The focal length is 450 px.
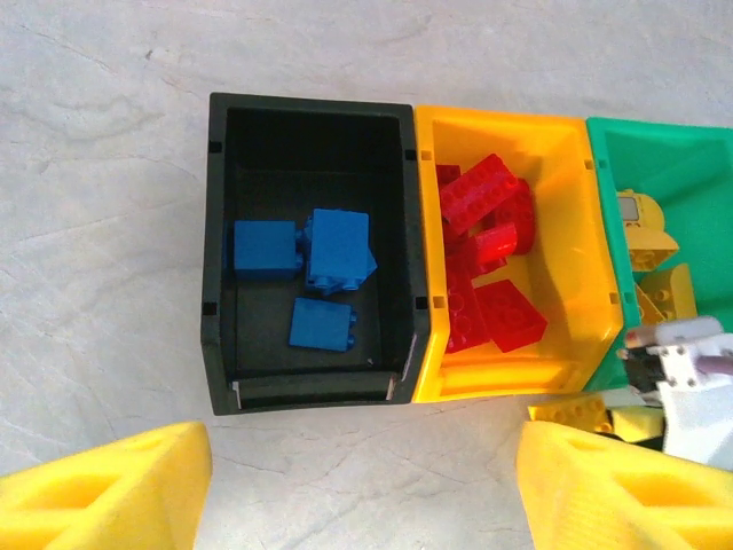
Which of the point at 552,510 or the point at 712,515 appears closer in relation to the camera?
the point at 712,515

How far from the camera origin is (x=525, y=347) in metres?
0.329

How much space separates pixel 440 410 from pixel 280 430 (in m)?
0.112

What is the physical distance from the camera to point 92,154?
31.0cm

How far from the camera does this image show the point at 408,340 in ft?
0.837

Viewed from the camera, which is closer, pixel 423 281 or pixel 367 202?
pixel 423 281

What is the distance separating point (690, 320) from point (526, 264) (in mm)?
137

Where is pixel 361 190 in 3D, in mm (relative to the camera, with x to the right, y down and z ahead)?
(1, -64, 339)

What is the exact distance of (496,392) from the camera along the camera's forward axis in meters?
0.290

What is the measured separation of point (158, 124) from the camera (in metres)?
0.324

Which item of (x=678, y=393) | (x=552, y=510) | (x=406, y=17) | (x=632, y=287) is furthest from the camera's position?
(x=406, y=17)

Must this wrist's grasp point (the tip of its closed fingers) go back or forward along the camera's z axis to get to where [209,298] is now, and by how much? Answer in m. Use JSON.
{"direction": "forward", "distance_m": 0.135}

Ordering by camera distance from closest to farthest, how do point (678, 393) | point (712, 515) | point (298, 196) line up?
point (712, 515) → point (678, 393) → point (298, 196)

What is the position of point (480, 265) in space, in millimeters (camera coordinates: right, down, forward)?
(83, -8, 309)

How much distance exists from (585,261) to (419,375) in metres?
0.131

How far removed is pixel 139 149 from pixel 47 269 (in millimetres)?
101

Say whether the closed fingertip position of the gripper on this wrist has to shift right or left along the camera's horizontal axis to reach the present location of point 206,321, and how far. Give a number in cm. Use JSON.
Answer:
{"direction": "left", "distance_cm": 7.8}

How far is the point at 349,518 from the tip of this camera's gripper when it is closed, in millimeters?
232

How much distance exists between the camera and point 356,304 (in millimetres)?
319

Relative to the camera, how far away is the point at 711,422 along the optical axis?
0.659ft

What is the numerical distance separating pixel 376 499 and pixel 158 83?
0.334m

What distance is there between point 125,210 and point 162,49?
0.428ft

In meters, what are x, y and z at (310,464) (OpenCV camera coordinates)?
(-0.032, 0.123, 0.293)

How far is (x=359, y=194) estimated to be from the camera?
1.110 ft

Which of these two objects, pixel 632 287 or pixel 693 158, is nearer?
pixel 632 287

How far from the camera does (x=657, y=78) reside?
425 mm

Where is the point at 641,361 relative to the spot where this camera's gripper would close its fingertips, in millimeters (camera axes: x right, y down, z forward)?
(141, 8, 132)
